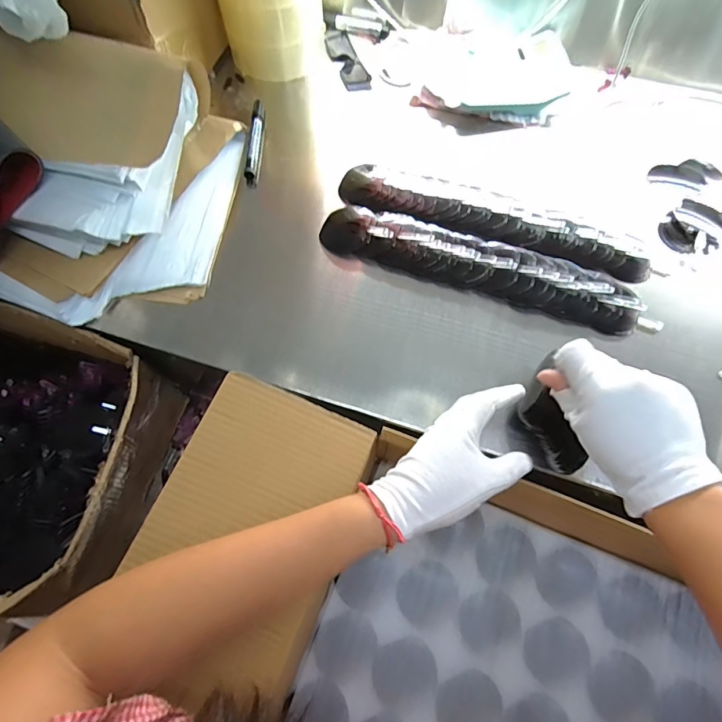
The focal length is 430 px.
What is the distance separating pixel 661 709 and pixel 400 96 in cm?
78.3

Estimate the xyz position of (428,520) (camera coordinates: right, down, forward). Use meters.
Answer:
(0.046, 0.108, 0.292)

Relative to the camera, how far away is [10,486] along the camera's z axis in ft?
1.490

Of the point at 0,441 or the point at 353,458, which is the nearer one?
the point at 353,458

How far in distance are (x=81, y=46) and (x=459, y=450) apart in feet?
1.801

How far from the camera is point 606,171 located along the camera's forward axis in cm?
56.3

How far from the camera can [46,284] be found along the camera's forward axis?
1.482ft

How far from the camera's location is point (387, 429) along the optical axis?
0.407m

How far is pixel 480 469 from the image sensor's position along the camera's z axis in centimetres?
31.1

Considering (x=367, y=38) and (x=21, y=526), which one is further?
(x=367, y=38)

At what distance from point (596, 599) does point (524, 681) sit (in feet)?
0.369

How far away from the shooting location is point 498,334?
452 millimetres

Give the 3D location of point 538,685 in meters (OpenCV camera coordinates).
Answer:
(0.178, 0.325, 0.433)

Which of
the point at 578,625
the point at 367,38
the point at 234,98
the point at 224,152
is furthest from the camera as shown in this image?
the point at 367,38

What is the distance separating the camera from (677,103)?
0.603m

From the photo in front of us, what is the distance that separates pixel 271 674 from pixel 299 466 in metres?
0.154

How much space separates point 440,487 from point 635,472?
0.422ft

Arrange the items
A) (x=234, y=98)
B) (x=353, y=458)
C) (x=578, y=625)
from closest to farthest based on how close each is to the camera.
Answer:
(x=353, y=458) < (x=578, y=625) < (x=234, y=98)

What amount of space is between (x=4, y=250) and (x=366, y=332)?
0.391 meters

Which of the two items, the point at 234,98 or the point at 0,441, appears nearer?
the point at 0,441

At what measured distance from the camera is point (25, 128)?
0.482 m

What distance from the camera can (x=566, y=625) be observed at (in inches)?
17.80

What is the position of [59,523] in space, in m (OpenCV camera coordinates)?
(-0.318, 0.171, 0.456)
